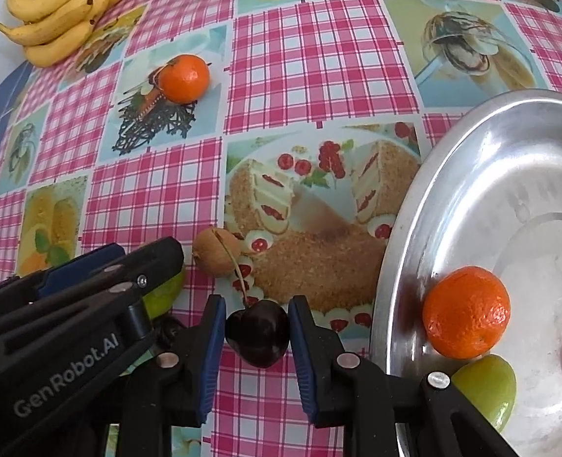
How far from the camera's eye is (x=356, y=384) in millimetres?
71

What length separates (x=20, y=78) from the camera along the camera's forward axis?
0.357 m

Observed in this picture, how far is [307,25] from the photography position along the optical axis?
0.189 m

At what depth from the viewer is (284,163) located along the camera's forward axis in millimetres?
166

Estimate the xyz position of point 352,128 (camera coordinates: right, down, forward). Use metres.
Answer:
(0.041, -0.056, 0.161)

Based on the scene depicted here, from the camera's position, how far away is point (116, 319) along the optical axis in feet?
0.214

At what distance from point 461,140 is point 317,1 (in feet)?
0.565

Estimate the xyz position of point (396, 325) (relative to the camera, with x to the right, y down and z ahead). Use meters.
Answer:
(0.046, 0.038, 0.108)

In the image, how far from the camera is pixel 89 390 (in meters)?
0.051

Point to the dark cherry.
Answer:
(258,333)

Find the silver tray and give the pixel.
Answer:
[508, 153]

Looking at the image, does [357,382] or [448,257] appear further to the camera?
[448,257]

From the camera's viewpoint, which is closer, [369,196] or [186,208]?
[369,196]

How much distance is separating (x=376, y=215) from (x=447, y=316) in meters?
0.064

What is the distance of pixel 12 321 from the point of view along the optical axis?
56mm

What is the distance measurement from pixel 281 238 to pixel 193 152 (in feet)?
0.271

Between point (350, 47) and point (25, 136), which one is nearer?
point (350, 47)

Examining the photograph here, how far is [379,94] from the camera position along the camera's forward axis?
0.532ft

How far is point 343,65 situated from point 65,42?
0.376m
